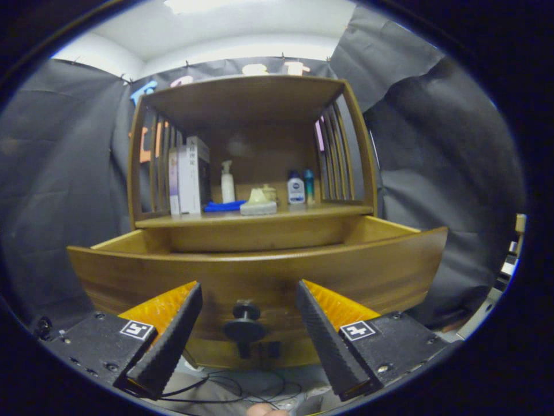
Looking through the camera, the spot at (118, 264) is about 122 mm away.
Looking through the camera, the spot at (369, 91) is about 791 mm away.
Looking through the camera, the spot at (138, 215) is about 344 mm away.
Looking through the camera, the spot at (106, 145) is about 832 mm away.
